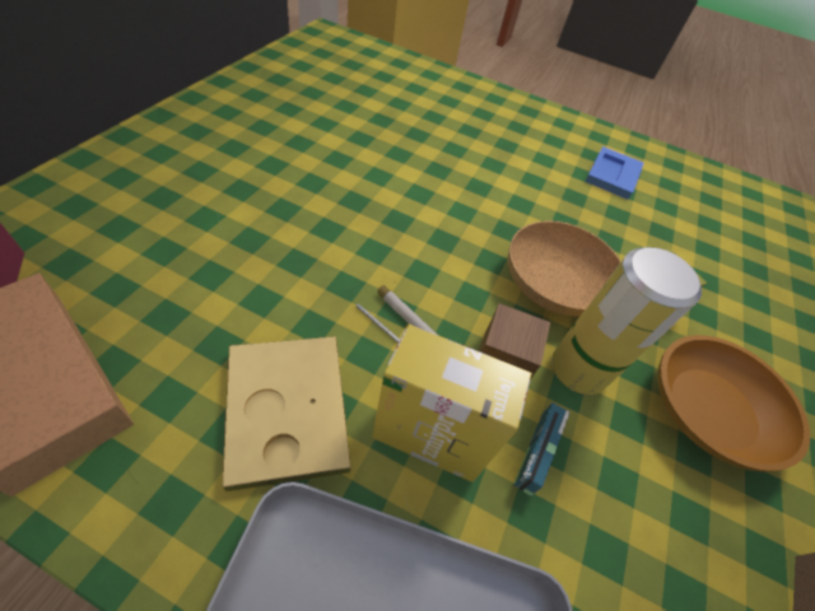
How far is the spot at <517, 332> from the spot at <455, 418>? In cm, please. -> 12.2
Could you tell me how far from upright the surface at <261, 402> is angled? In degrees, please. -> 90
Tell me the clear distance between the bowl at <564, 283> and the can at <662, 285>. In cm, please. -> 1.7
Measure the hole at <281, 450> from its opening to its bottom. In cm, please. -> 0.8
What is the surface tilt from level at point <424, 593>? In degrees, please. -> 0
